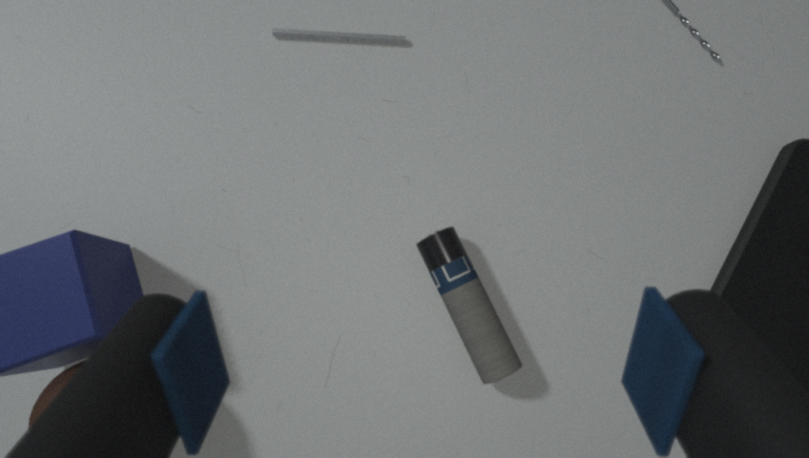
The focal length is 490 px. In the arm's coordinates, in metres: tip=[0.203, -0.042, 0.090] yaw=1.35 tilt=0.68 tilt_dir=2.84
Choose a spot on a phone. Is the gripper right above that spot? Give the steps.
Phone: at (775, 263)
Spot straight below the gripper: (405, 326)
Error right in the picture ≈ 0.164 m
Error up in the picture ≈ 0.026 m
Picture right, in the arm's axes = (cos(yaw), sin(yaw)) = (cos(1.35), sin(1.35)) = (0.219, 0.976)
Picture up, in the arm's axes = (-sin(yaw), cos(yaw)) = (-0.976, 0.219)
Move = error right × picture right + error up × picture up = 0.164 × (0.219, 0.976) + 0.026 × (-0.976, 0.219) = (0.011, 0.166) m
Goal = tip + move = (0.203, -0.042) + (0.011, 0.166) = (0.214, 0.124) m
Distance to move = √(0.011² + 0.166²) = 0.166 m
Lined up (within 0.02 m)? 0.166 ≥ 0.02, so no
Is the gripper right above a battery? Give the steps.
Battery: at (468, 305)
Spot straight below the gripper: (405, 326)
Error right in the picture ≈ 0.026 m
Error up in the picture ≈ 0.009 m
Picture right, in the arm's axes = (cos(yaw), sin(yaw)) = (cos(1.35), sin(1.35)) = (0.219, 0.976)
Picture up, in the arm's axes = (-sin(yaw), cos(yaw)) = (-0.976, 0.219)
Move = error right × picture right + error up × picture up = 0.026 × (0.219, 0.976) + 0.009 × (-0.976, 0.219) = (-0.003, 0.027) m
Goal = tip + move = (0.203, -0.042) + (-0.003, 0.027) = (0.200, -0.015) m
Distance to move = √((-0.003)² + 0.027²) = 0.027 m
Lined up (within 0.02 m)? 0.027 ≥ 0.02, so no
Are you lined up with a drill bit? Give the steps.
Drill bit: at (692, 30)
Spot straight below the gripper: (405, 326)
Error right in the picture ≈ 0.144 m
Error up in the picture ≈ 0.143 m
Picture right, in the arm's axes = (cos(yaw), sin(yaw)) = (cos(1.35), sin(1.35)) = (0.219, 0.976)
Picture up, in the arm's axes = (-sin(yaw), cos(yaw)) = (-0.976, 0.219)
Move = error right × picture right + error up × picture up = 0.144 × (0.219, 0.976) + 0.143 × (-0.976, 0.219) = (-0.108, 0.172) m
Goal = tip + move = (0.203, -0.042) + (-0.108, 0.172) = (0.095, 0.130) m
Distance to move = √((-0.108)² + 0.172²) = 0.203 m
Lined up (within 0.02 m)? 0.203 ≥ 0.02, so no
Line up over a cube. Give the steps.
Cube: at (62, 299)
Spot straight below the gripper: (405, 326)
Error right in the picture ≈ -0.122 m
Error up in the picture ≈ 0.011 m
Picture right, in the arm's axes = (cos(yaw), sin(yaw)) = (cos(1.35), sin(1.35)) = (0.219, 0.976)
Picture up, in the arm's axes = (-sin(yaw), cos(yaw)) = (-0.976, 0.219)
Move = error right × picture right + error up × picture up = -0.122 × (0.219, 0.976) + 0.011 × (-0.976, 0.219) = (-0.037, -0.117) m
Goal = tip + move = (0.203, -0.042) + (-0.037, -0.117) = (0.166, -0.159) m
Distance to move = √((-0.037)² + (-0.117)²) = 0.123 m
Lined up before moving (within 0.02 m)? 0.123 ≥ 0.02, so no
